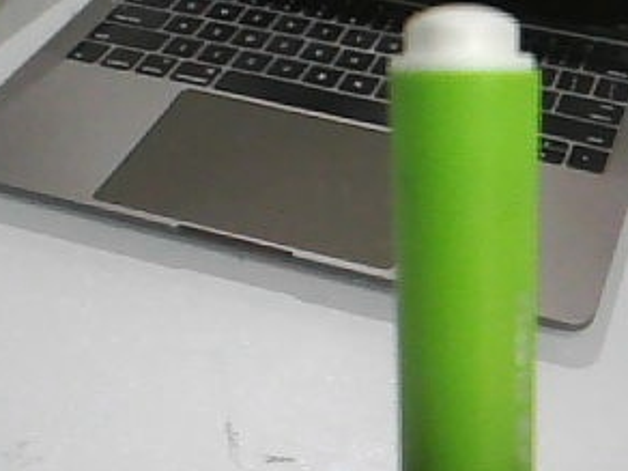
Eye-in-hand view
From the lens, the spot at pixel (x=289, y=145) is about 49.0 centimetres away.
Between the spot at pixel (x=616, y=203) and the spot at pixel (x=5, y=82), the nearer to the camera turns out to be the spot at pixel (x=616, y=203).
Along the camera's viewing axis, the spot at pixel (x=284, y=117) is 50.5 centimetres out.
The spot at pixel (x=319, y=24) sits 56.0 centimetres from the camera.
The photo places the spot at pixel (x=181, y=467) at a depth of 37.7 centimetres.
Along the camera's viewing axis, the spot at pixel (x=405, y=198) is 9.9 centimetres out.
